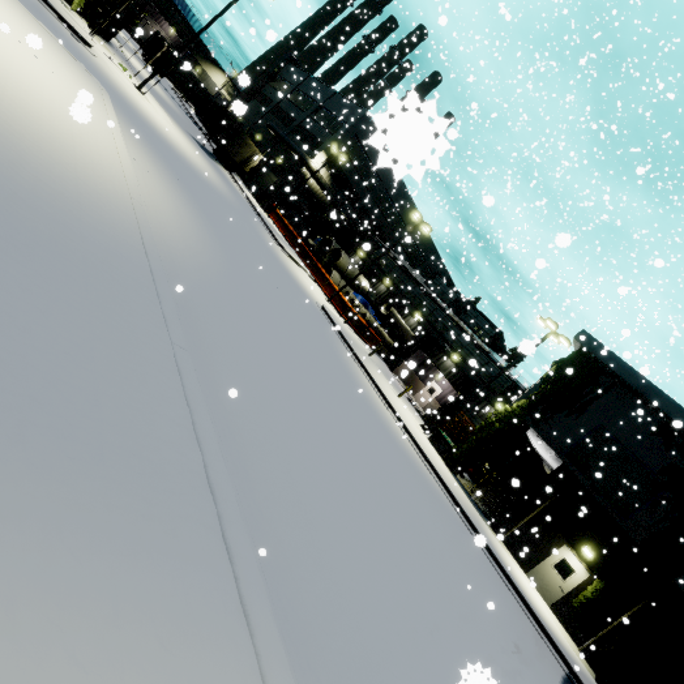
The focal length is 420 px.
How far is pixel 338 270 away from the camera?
3943 cm

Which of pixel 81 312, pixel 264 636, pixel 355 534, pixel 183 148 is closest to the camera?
pixel 264 636

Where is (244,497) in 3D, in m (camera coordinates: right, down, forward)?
(-1.24, 2.02, 5.55)

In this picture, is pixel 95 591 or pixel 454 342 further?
pixel 454 342

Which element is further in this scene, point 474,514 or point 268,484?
point 474,514

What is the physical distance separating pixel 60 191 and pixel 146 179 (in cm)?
692

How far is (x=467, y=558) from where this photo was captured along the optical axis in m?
13.5

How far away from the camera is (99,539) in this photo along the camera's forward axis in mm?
3189

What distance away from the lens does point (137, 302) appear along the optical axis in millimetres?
6267

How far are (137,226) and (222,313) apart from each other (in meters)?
2.55

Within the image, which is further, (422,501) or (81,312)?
(422,501)

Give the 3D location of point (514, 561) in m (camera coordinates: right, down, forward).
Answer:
(8.34, 10.52, 19.69)

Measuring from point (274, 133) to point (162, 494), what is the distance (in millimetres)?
51239

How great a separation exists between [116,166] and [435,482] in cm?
1619

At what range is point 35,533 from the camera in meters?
2.85

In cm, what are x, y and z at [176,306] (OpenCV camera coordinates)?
(-301, -67, 789)

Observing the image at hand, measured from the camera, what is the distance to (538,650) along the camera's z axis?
1282 cm

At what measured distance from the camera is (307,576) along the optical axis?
18.0 ft

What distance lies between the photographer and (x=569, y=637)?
17733 millimetres

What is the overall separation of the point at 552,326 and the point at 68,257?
77.0 feet

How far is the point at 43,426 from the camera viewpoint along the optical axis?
137 inches

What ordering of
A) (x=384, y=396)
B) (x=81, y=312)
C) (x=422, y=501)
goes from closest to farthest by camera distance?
(x=81, y=312)
(x=422, y=501)
(x=384, y=396)

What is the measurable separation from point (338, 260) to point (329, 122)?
18.7 m
